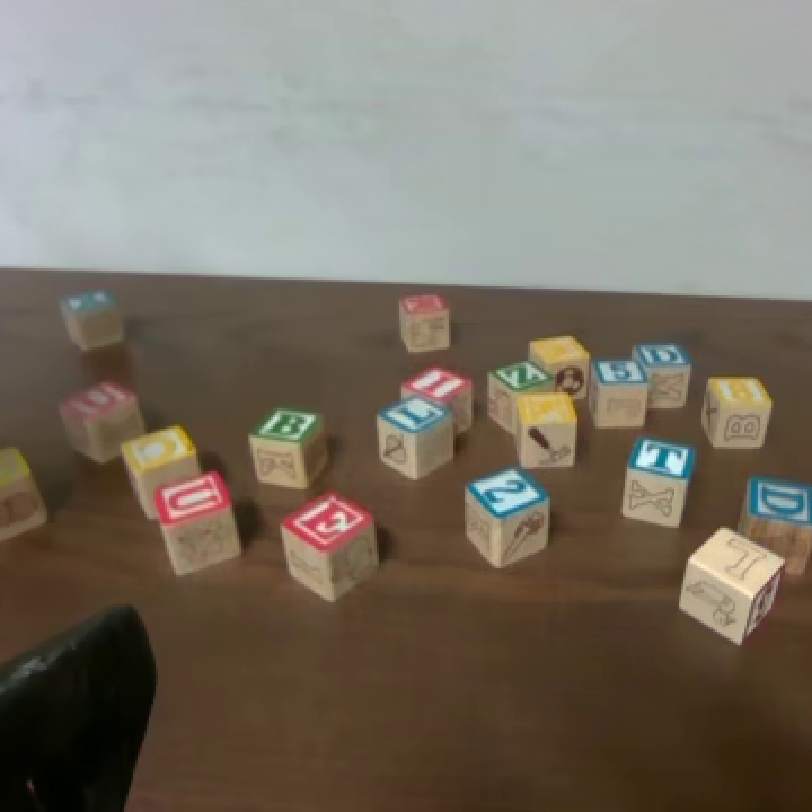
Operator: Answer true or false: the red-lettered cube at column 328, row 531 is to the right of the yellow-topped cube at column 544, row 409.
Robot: False.
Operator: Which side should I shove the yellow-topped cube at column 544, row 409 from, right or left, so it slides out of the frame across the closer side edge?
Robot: Left.
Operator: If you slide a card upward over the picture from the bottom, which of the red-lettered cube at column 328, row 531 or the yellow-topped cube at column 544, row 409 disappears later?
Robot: The yellow-topped cube.
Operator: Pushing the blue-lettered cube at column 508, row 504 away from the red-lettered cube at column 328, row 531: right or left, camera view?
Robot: Right.
